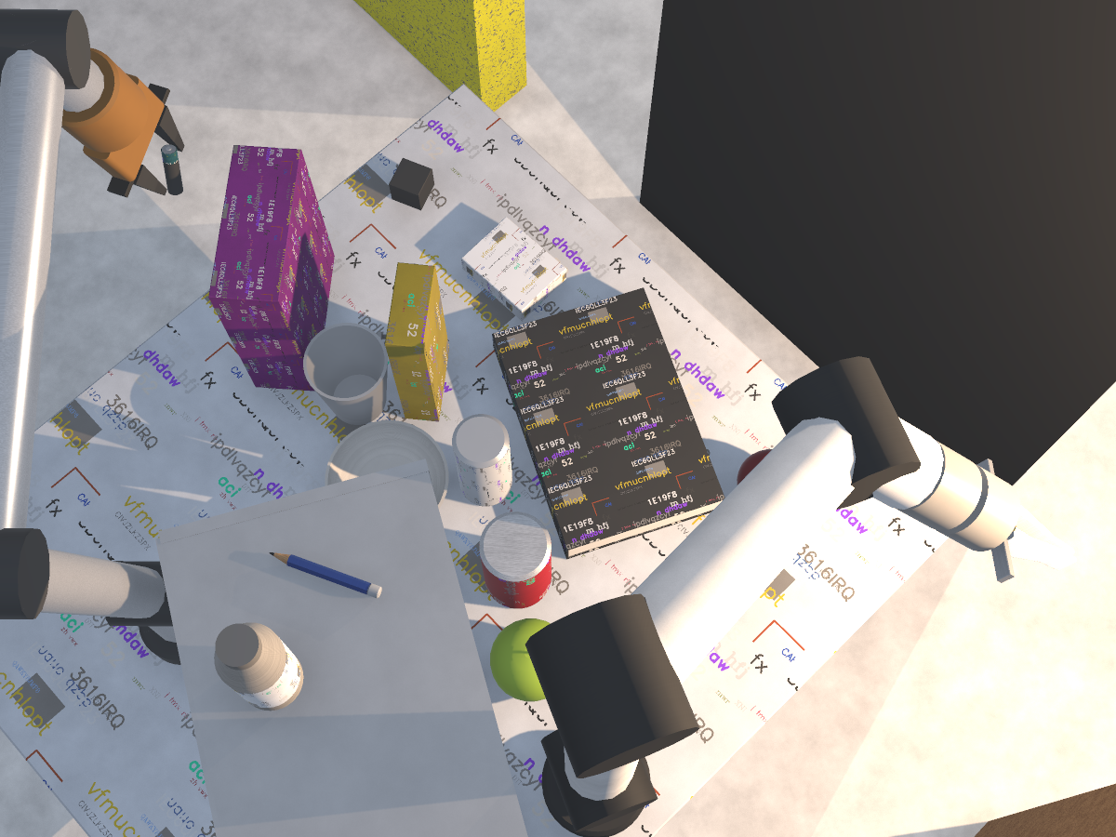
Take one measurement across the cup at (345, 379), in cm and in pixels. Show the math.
Actual span ~ 10.0 cm
Edges: (345, 323), (345, 421)
Span in pixels = 421 - 323 = 98 px
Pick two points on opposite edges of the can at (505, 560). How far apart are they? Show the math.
Actual span ~ 6.3 cm
Edges: (481, 560), (551, 560)
Span in pixels = 551 - 481 = 70 px
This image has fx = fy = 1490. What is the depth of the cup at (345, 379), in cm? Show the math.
Distance from the camera = focal length * actual span / span in pixels = 1490 * 10.0 / 98 = 152.0 cm
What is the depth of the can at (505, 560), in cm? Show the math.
Distance from the camera = focal length * actual span / span in pixels = 1490 * 6.3 / 70 = 134.1 cm
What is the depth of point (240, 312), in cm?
135.0
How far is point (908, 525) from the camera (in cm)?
148.6
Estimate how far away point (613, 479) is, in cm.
146.5
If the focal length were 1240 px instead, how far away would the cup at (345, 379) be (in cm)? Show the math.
Distance from the camera = focal length * actual span / span in pixels = 1240 * 10.0 / 98 = 126.5 cm
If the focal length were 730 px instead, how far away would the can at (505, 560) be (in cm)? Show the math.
Distance from the camera = focal length * actual span / span in pixels = 730 * 6.3 / 70 = 65.7 cm
